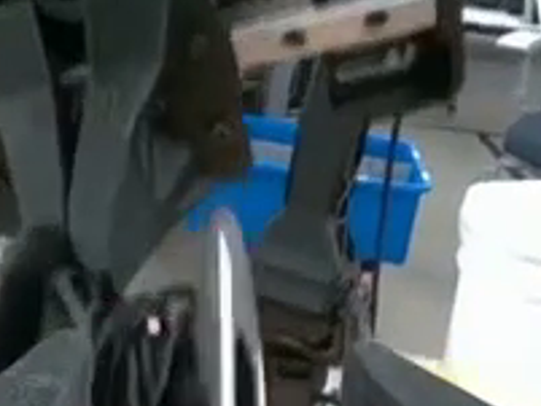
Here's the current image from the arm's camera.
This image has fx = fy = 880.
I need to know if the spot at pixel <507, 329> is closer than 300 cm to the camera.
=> yes
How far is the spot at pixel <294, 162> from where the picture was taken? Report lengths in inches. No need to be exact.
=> Estimated at 24 in.
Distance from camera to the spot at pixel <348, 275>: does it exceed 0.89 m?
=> no
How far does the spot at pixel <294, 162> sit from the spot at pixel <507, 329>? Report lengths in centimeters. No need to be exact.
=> Around 130 cm, point to point.
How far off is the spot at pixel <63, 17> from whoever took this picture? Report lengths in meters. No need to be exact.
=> Looks like 0.21 m.
